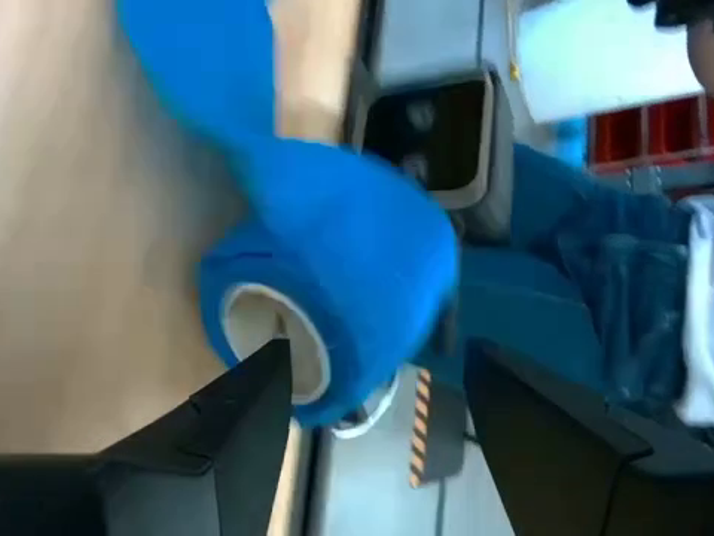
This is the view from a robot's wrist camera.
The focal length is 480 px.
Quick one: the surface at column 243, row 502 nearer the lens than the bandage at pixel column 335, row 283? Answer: yes
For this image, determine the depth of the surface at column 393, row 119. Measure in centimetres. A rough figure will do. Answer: Around 15cm.
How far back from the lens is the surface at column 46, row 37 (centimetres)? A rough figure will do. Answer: About 9cm from the camera.
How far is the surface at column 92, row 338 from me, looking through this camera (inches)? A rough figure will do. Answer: The surface at column 92, row 338 sits about 4in away.
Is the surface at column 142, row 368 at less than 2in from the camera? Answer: no
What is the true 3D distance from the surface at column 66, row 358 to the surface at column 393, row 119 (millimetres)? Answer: That's roughly 111mm.
